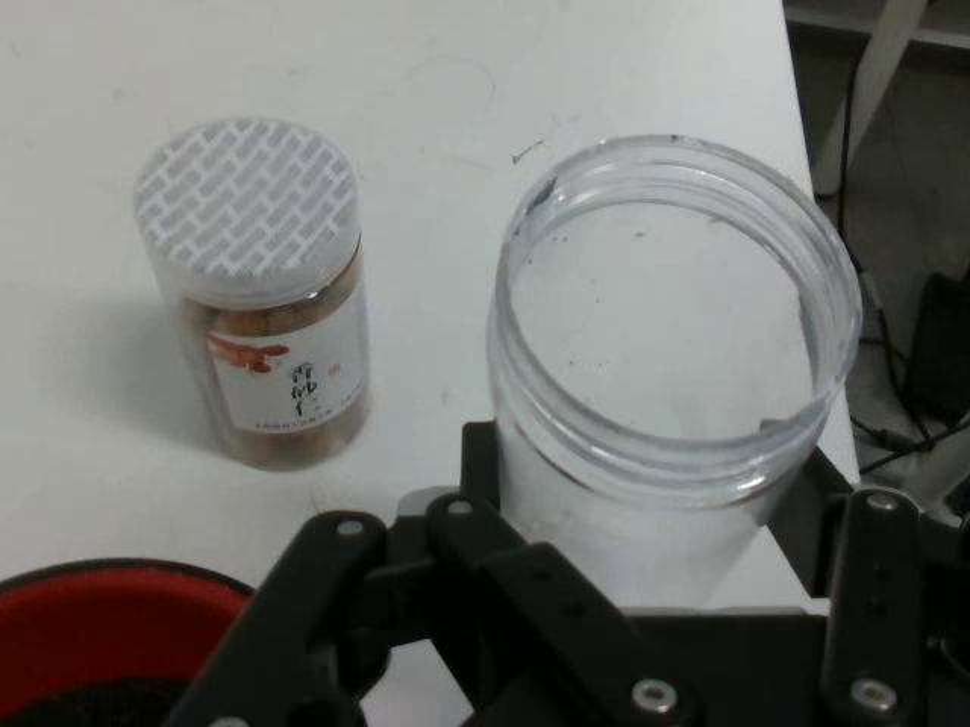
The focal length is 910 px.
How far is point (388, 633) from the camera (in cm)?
13.9
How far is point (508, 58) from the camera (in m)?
0.496
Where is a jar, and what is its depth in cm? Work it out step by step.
Location: (247, 203)
Edges: (177, 321), (361, 260)
Span in the image = sqrt((361 - 177)**2 + (321 - 260)**2) = 194 px
Actual span ~ 5.9 cm
Distance = focal length * actual span / span in the image = 910 * 5.9 / 194 = 27.7 cm
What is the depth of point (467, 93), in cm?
47.8
